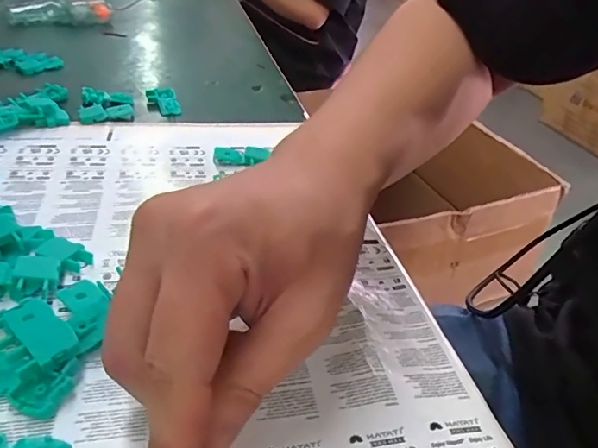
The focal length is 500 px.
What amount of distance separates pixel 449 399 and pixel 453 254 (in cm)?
52.5

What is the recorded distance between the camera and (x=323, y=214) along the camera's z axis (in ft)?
0.589

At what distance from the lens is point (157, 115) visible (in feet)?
1.473

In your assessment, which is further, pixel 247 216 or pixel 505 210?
pixel 505 210

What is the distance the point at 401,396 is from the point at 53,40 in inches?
23.67

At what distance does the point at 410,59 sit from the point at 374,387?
0.618ft

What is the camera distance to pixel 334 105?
25.7 centimetres

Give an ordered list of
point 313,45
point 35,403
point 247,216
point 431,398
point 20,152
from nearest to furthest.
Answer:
point 247,216 < point 35,403 < point 431,398 < point 20,152 < point 313,45

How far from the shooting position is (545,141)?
1.093m

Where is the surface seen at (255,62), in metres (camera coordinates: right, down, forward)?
(-0.051, -0.192, 0.598)

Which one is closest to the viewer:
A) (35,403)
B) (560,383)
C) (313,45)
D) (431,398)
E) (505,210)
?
(35,403)

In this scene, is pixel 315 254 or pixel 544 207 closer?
pixel 315 254

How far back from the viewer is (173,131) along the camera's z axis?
42.4 cm

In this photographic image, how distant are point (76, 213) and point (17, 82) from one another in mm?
267

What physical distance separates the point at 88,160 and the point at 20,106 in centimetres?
9.4

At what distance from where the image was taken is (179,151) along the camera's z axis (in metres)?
0.386

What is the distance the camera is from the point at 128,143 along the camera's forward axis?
388mm

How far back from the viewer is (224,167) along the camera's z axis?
37.4 cm

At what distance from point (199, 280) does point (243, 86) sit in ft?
1.361

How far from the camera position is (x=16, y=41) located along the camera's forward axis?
2.005 ft

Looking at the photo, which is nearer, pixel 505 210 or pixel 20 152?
pixel 20 152

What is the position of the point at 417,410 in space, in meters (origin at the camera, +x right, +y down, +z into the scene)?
(0.051, 0.081, 0.215)

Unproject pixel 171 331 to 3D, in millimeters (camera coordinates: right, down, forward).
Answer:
(-38, 32, 147)
